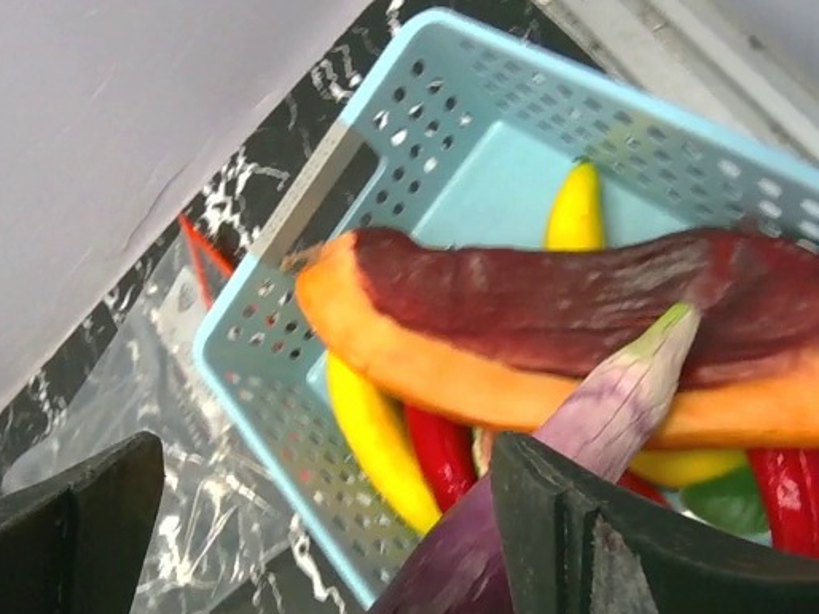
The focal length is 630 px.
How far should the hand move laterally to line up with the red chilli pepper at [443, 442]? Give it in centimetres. right: 4.6 centimeters
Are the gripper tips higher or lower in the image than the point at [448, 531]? higher
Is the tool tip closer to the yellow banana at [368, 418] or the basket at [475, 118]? the yellow banana
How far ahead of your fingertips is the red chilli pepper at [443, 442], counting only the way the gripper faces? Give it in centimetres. 7.2 centimeters
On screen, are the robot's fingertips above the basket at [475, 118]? no
